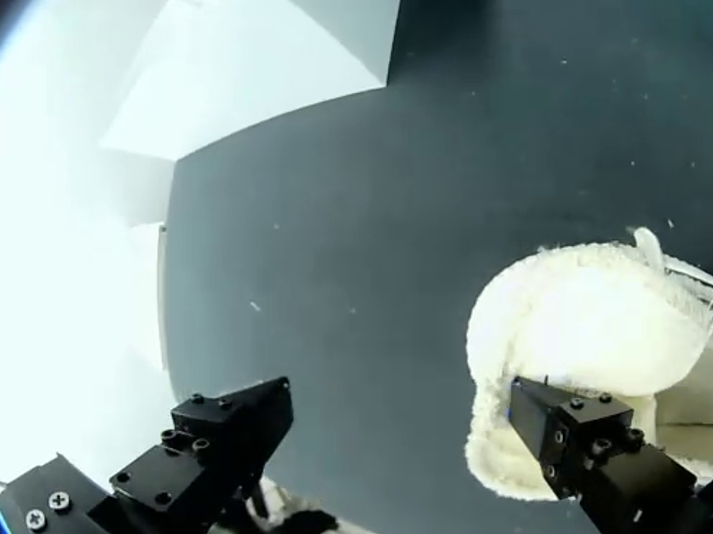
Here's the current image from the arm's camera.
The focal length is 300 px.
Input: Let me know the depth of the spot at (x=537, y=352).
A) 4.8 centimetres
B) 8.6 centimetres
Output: B
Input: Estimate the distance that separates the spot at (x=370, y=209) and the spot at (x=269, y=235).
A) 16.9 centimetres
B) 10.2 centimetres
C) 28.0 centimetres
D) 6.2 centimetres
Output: B
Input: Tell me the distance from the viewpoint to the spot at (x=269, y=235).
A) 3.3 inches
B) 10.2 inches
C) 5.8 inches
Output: B
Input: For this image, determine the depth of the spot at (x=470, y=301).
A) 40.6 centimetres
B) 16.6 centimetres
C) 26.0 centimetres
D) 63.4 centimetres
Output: B
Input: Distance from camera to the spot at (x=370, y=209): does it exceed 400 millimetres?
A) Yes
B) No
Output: B
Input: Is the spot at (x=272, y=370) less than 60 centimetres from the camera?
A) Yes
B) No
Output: A
